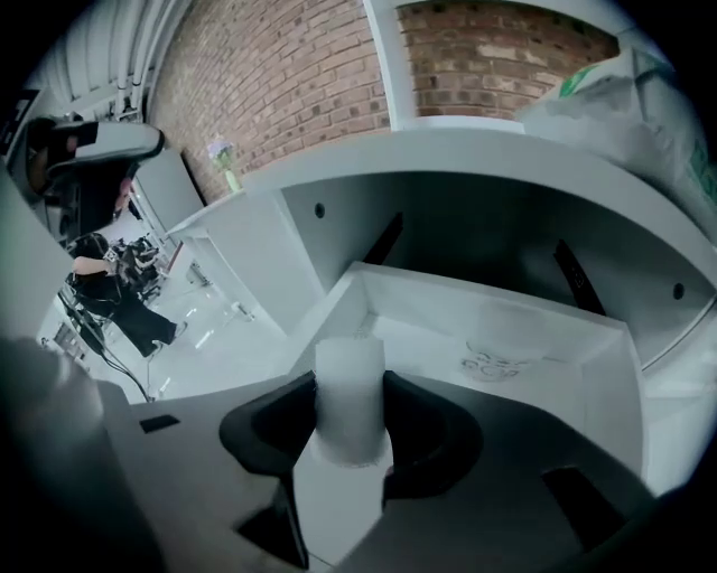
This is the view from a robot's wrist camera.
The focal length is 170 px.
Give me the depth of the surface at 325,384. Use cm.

about 8.4 cm

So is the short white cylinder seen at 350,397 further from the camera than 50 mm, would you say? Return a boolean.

true

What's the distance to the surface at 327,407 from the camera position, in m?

about 0.081 m

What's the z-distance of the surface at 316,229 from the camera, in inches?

about 5.9 in

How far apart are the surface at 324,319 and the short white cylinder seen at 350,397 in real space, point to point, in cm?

about 7.6 cm

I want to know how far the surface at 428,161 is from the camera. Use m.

about 0.047 m

